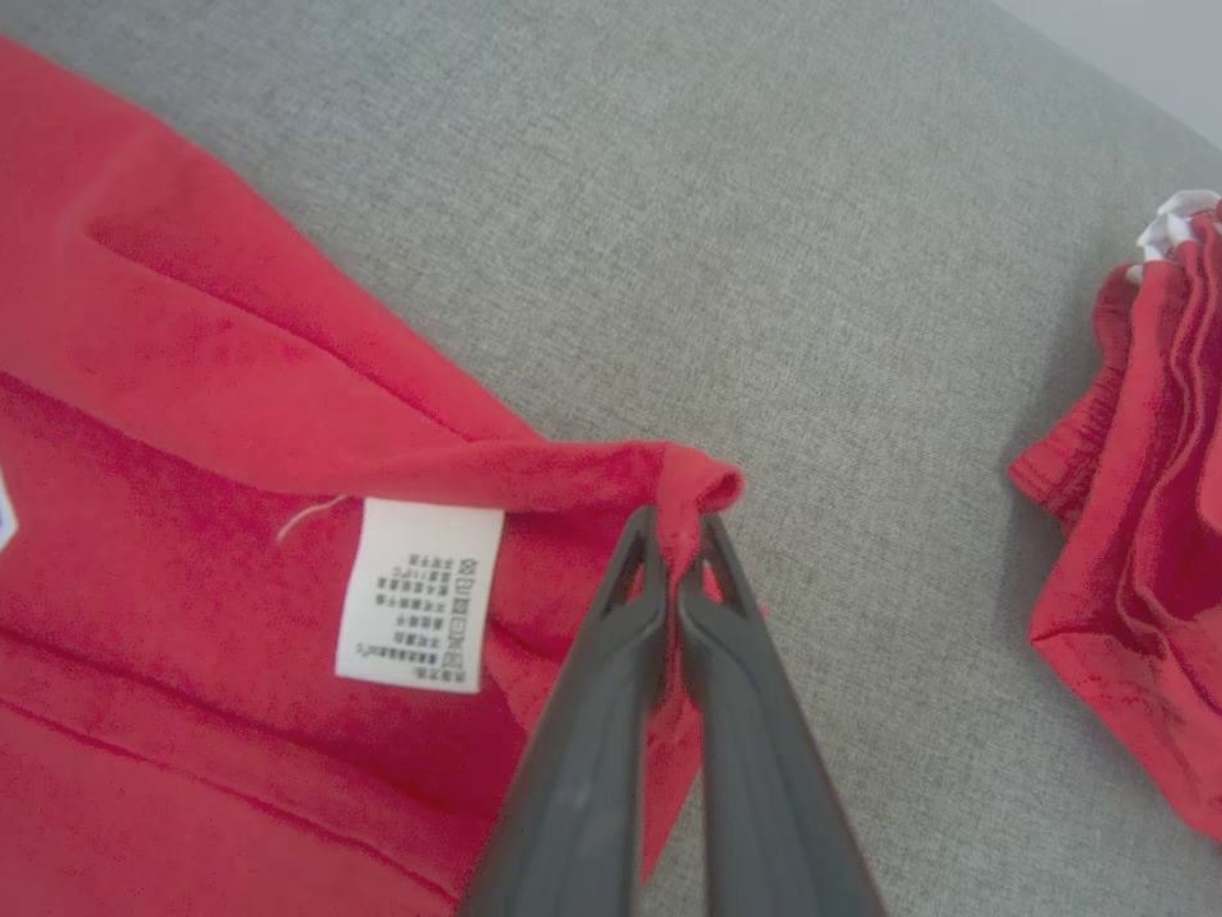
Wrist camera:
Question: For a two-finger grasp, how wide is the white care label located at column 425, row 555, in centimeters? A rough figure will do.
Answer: That'd be about 3 cm.

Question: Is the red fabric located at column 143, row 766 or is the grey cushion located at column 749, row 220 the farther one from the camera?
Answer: The farther one is the grey cushion.

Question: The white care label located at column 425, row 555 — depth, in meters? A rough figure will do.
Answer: That's 0.13 m.

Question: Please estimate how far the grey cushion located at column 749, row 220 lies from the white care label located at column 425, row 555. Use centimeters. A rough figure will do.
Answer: 12 cm or so.

